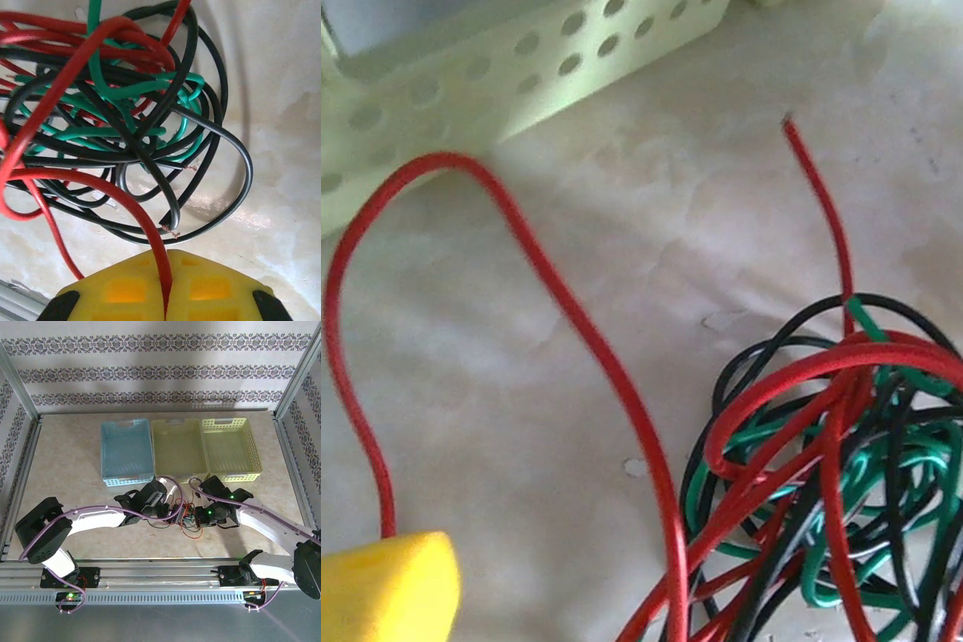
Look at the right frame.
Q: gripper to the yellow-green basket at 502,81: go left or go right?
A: left
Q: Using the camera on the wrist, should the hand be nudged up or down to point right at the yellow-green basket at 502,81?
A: up
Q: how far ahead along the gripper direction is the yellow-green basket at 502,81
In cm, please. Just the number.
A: 9.9
